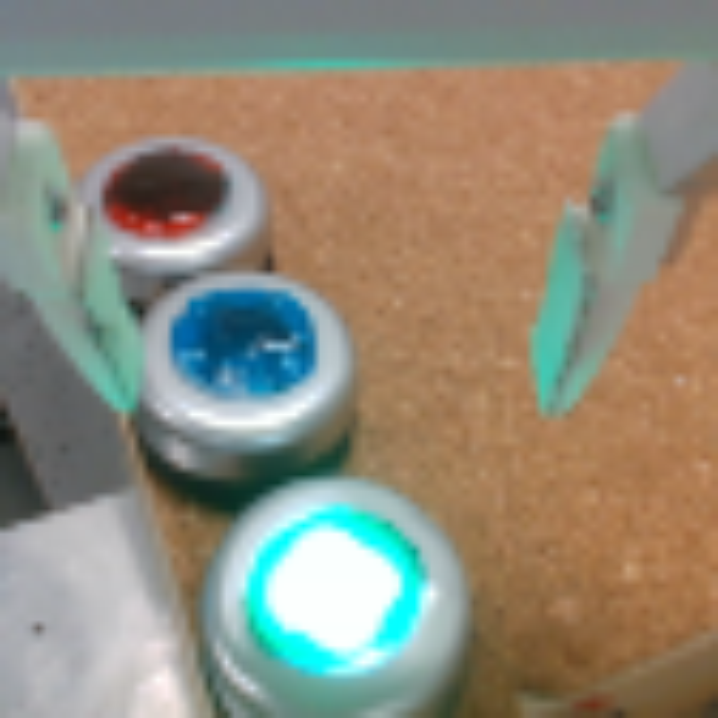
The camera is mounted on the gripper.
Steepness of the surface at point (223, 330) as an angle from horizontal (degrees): 8 deg
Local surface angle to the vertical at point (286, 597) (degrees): 89 deg
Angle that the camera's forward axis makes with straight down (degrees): 40 deg
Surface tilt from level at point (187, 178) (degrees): 4 deg
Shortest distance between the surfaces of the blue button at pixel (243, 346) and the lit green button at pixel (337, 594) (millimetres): 38 mm
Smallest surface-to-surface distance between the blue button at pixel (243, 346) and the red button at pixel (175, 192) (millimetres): 33 mm
